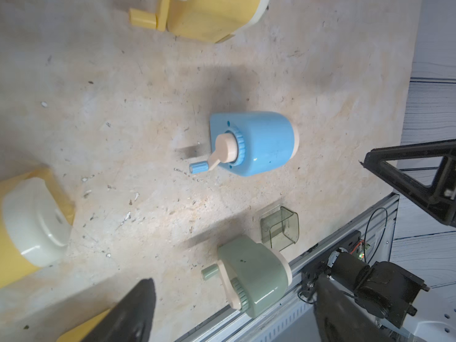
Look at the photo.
> Moving forward 7 cm along where it's aimed, does the hand stay short of the yellow pencil sharpener at (210, 5)?
yes
> Which way, up or down in its own camera frame, should the end effector shift to point directly at the yellow pencil sharpener at (210, 5)?
up
> Exercise: find the lateral displacement from the fingertips to the yellow pencil sharpener at (210, 5). Round it.
left 1 cm
